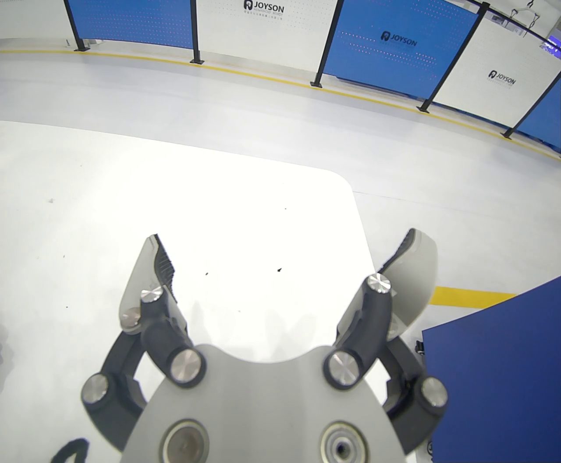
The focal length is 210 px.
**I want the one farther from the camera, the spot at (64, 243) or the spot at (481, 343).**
the spot at (481, 343)

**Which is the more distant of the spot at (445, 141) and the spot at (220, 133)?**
the spot at (445, 141)

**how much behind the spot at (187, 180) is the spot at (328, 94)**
1.94 m

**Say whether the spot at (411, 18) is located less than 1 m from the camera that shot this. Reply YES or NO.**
NO

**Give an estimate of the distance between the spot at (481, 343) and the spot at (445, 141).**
2.31 m

